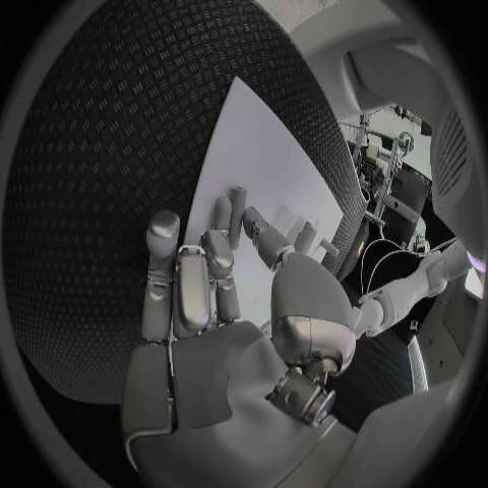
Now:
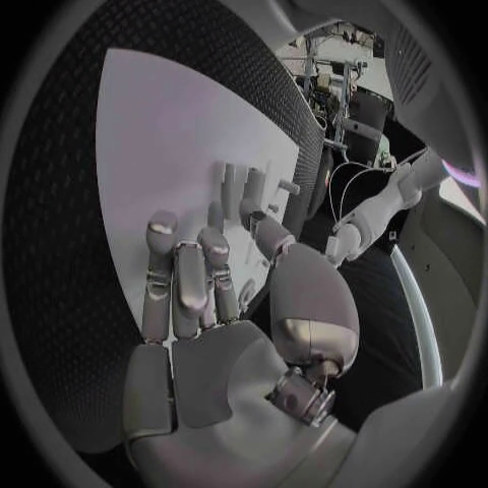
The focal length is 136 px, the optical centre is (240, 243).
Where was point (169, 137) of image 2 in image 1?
[257, 171]
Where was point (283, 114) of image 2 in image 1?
[336, 181]
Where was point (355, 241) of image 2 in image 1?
[377, 318]
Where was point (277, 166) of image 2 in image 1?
[322, 225]
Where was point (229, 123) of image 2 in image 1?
[298, 178]
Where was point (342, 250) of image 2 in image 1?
[363, 324]
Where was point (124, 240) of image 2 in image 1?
[198, 232]
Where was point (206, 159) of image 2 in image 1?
[276, 200]
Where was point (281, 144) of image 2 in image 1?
[329, 207]
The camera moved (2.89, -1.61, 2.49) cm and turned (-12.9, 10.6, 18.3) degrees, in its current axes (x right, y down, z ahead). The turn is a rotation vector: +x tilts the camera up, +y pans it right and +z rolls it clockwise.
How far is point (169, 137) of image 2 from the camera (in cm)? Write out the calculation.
Match in image 1: (257, 171)
Lens distortion: too large to triangulate
Depth by eye ≈ 8.9 cm
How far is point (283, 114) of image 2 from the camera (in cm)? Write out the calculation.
Match in image 1: (336, 181)
Lens distortion: too large to triangulate
Depth by eye ≈ 20.3 cm
